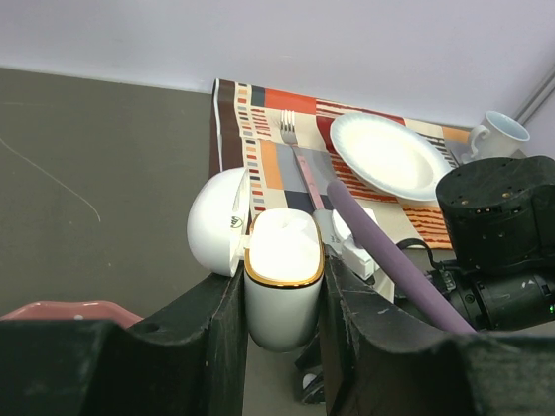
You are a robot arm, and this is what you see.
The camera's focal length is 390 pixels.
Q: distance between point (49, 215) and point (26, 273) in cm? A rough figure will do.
7 cm.

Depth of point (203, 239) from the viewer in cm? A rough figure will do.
10 cm.

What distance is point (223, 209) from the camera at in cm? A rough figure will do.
10 cm.

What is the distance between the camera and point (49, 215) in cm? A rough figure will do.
39 cm.

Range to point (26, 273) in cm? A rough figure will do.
34 cm.

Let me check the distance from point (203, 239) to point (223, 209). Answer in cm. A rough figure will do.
1 cm.

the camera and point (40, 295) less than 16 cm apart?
No.

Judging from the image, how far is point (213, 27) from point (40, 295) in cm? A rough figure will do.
45 cm.

